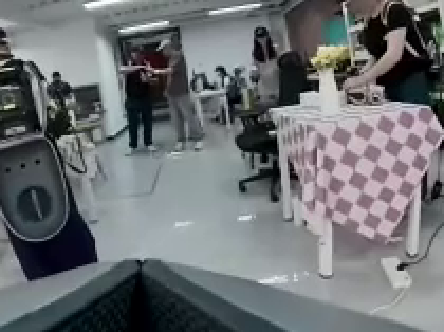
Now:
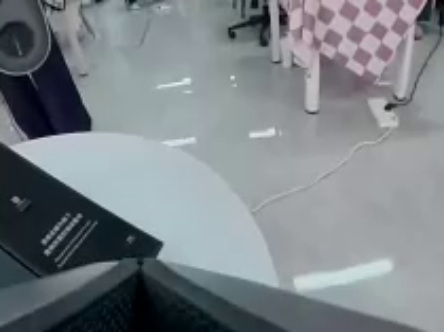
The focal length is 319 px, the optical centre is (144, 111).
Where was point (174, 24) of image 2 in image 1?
[184, 172]
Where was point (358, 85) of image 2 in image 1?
[370, 246]
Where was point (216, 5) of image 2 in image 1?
[226, 155]
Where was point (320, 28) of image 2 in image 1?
[331, 198]
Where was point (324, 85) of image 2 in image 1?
[337, 248]
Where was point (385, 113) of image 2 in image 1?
[398, 273]
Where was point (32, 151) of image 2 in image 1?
out of view
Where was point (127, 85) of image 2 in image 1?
[138, 239]
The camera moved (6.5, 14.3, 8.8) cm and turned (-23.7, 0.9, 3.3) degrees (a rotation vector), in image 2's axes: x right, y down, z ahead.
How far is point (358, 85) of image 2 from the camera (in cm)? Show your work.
Match in image 1: (370, 246)
Lens distortion: too large to triangulate
Depth by eye: about 161.2 cm
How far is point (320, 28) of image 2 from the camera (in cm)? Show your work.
Match in image 1: (331, 198)
Lens distortion: too large to triangulate
Depth by eye: about 123.5 cm
